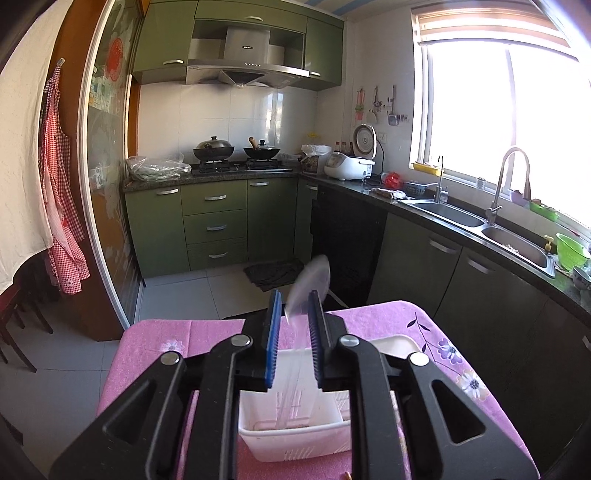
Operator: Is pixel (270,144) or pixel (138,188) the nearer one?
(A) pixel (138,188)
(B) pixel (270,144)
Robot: A
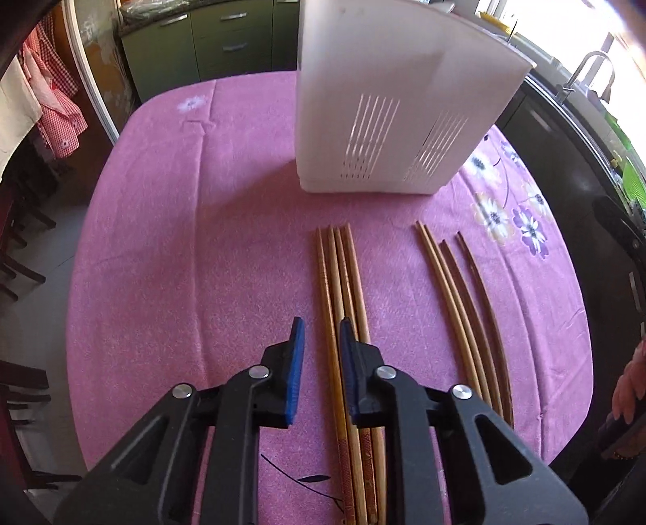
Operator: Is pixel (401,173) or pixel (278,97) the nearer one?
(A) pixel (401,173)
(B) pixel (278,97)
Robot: A
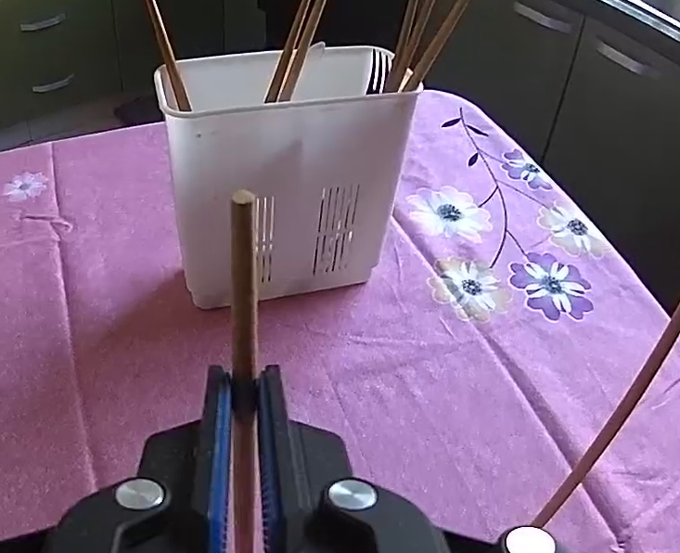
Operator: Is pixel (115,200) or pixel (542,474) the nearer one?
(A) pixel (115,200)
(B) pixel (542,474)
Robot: B
